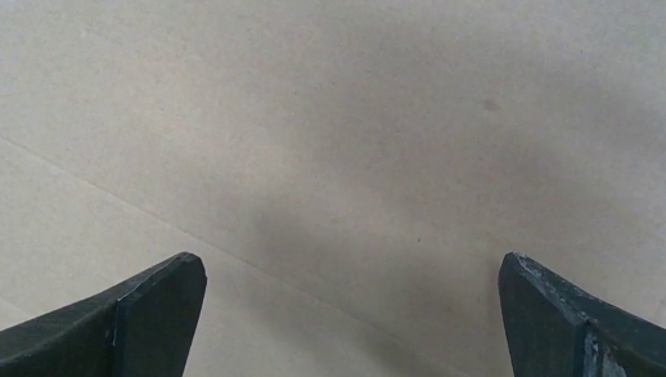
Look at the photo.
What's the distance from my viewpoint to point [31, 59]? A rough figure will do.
0.21 m.
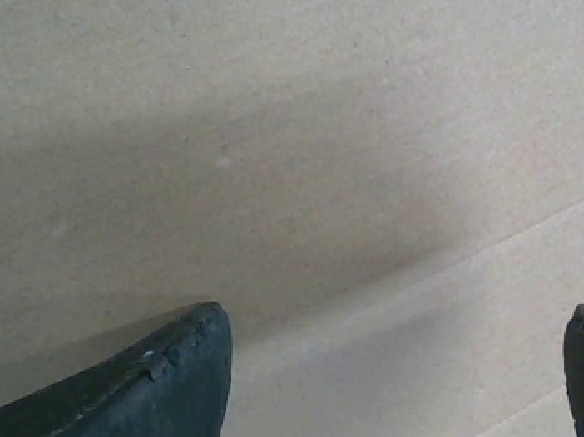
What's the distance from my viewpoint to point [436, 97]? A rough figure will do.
0.15 m.
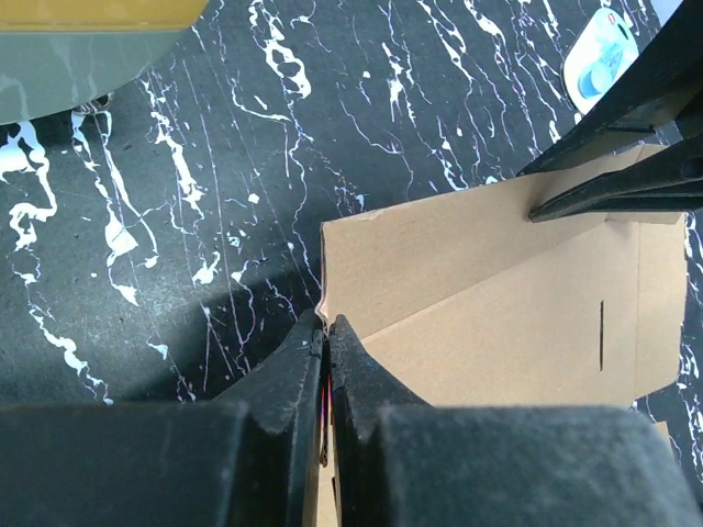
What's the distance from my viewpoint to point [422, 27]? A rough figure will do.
0.39 m.
